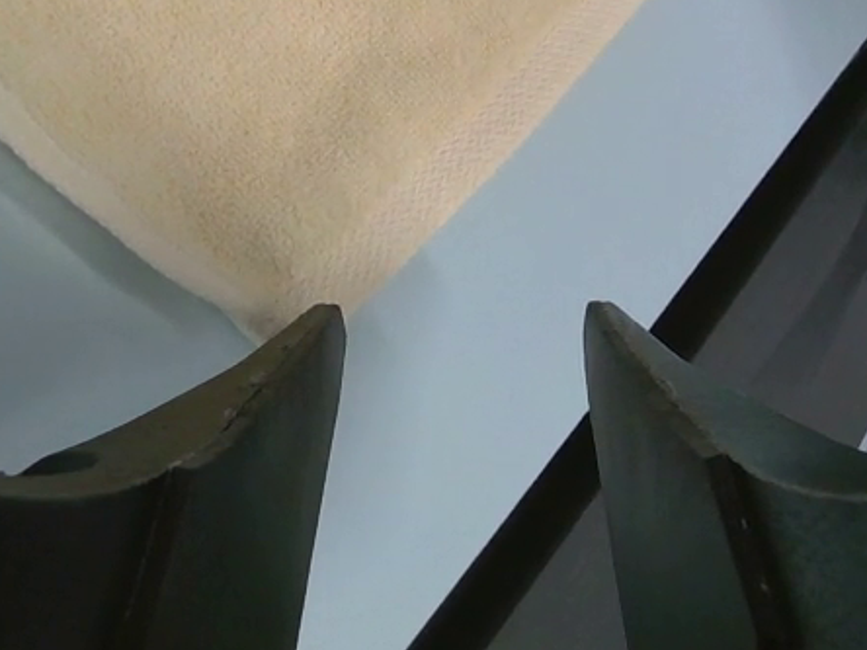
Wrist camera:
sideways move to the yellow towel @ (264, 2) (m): 0.04 left
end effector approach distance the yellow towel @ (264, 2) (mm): 53
